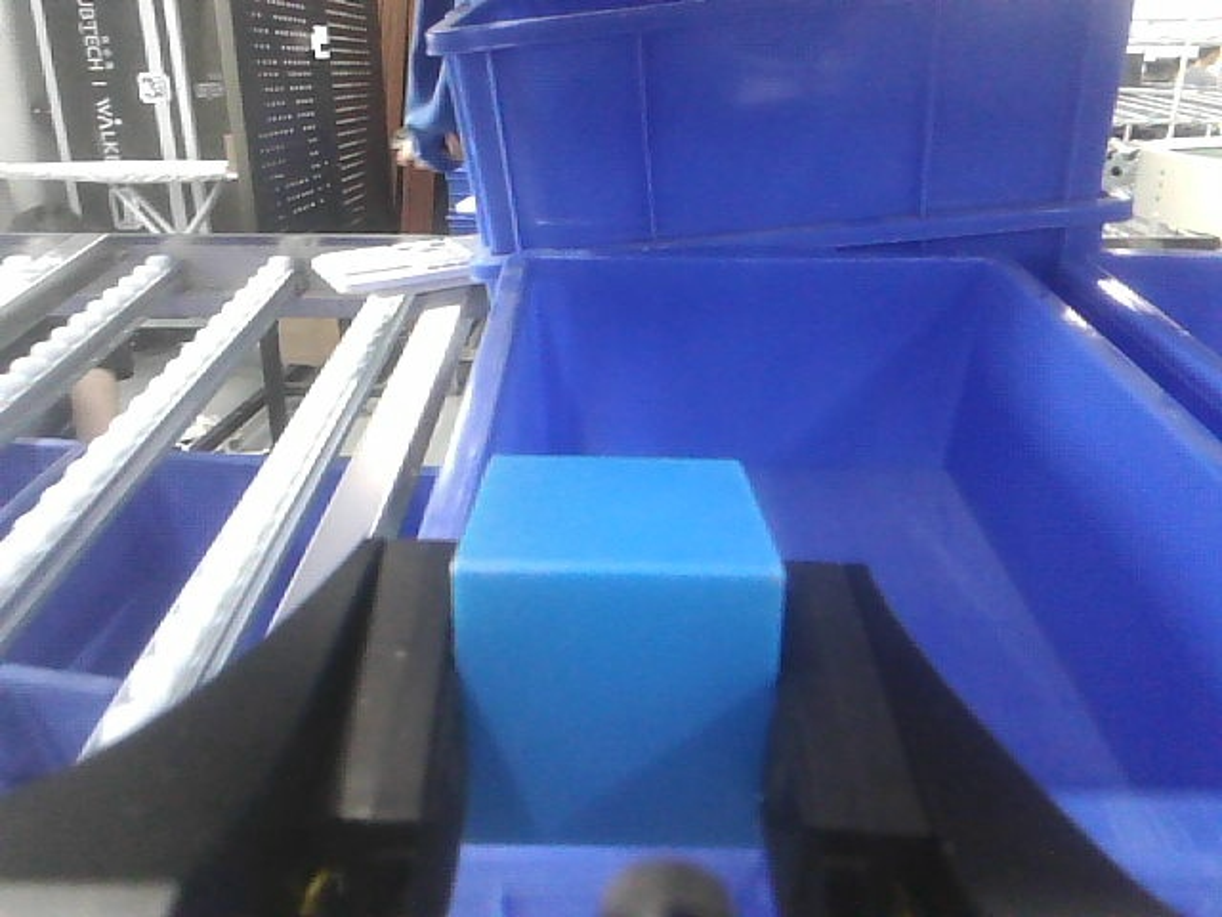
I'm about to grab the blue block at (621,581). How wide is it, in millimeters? 34 millimeters
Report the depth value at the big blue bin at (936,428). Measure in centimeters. 70.5 centimeters
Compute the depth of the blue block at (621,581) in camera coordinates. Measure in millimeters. 98 millimeters
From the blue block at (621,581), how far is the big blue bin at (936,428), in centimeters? 65.8 centimeters
